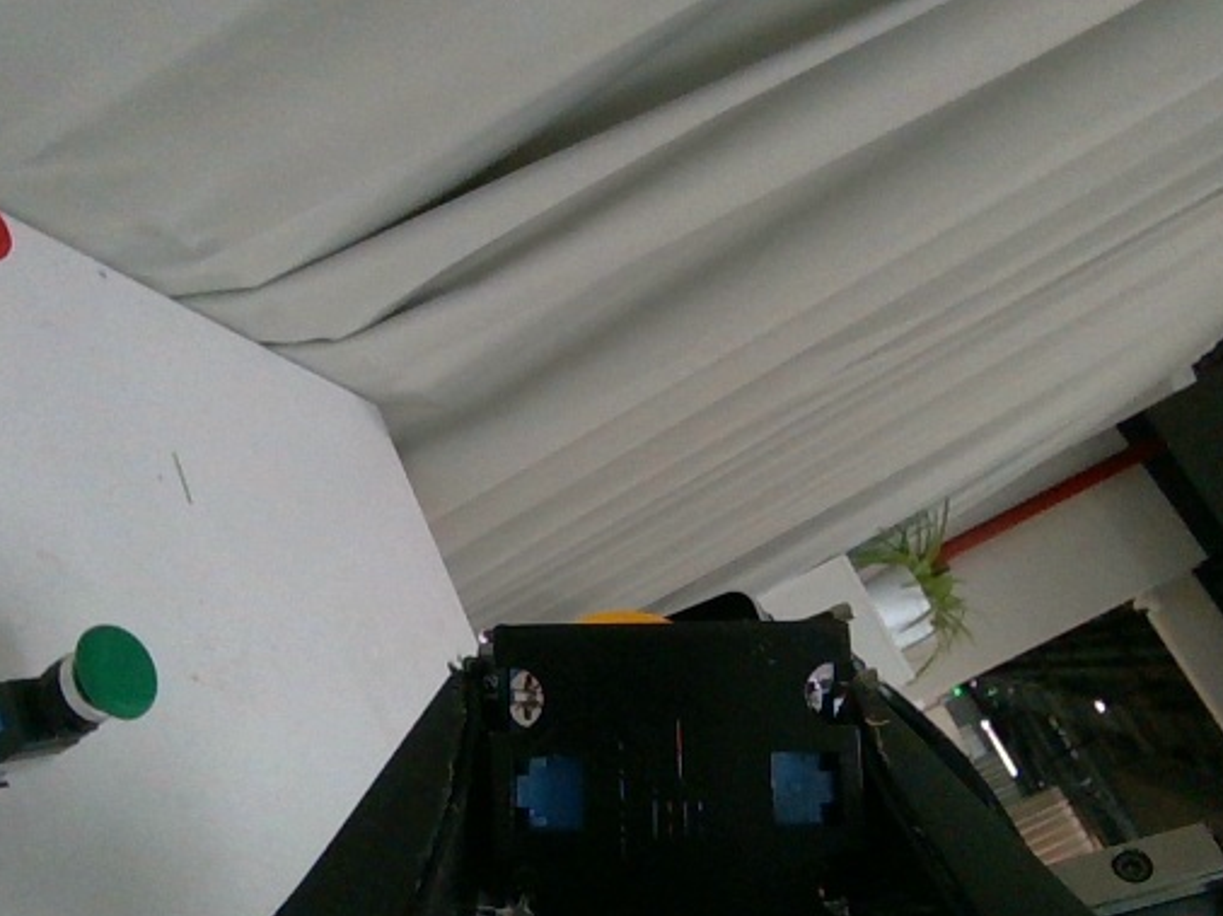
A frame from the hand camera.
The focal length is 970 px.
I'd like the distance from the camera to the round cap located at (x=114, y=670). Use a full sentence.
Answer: In this image, the depth of the round cap located at (x=114, y=670) is roughly 14.3 in.
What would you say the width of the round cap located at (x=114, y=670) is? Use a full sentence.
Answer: The round cap located at (x=114, y=670) is roughly 1.2 in across.
